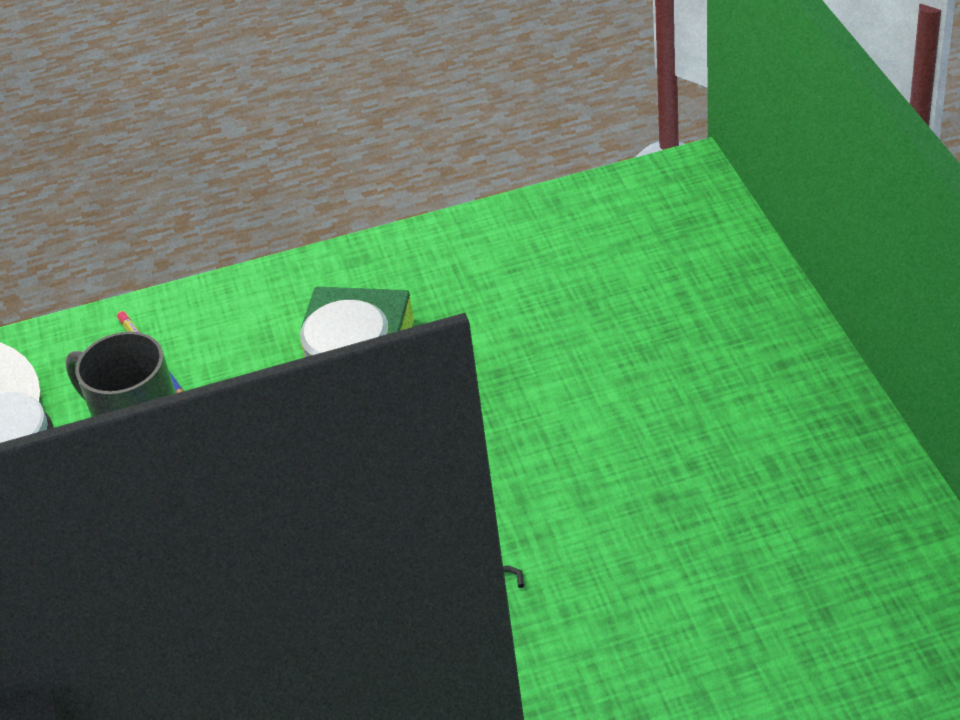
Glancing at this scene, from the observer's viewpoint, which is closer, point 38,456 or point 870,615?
point 38,456

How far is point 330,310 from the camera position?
1457 mm

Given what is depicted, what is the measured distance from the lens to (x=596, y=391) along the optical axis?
1513 millimetres

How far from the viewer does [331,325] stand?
1.444 meters

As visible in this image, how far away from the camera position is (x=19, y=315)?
306.3 centimetres

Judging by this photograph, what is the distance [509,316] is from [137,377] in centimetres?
34.0

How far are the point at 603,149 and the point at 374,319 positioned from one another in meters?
1.859

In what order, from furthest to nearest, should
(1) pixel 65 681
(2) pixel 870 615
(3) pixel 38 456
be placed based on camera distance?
1. (2) pixel 870 615
2. (1) pixel 65 681
3. (3) pixel 38 456

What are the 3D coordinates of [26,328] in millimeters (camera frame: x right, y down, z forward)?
(-430, -30, 1644)

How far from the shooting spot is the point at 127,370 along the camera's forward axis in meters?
1.508

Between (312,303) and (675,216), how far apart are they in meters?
0.364

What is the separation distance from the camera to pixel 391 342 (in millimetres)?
899

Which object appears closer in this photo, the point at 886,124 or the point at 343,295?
the point at 886,124

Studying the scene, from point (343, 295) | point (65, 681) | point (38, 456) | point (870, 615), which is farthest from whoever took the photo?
point (343, 295)

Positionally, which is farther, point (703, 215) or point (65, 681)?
point (703, 215)

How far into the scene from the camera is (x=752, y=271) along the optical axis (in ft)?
5.261

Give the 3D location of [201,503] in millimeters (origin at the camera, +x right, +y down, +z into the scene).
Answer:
(-150, 77, 935)

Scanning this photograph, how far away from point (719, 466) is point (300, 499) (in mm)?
567

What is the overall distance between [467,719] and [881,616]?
36.0cm

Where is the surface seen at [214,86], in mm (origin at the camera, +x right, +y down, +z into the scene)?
(-537, -553, 3506)

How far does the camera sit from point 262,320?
1.620 meters

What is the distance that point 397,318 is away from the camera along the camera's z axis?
1549 millimetres

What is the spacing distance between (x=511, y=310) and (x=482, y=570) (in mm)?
580
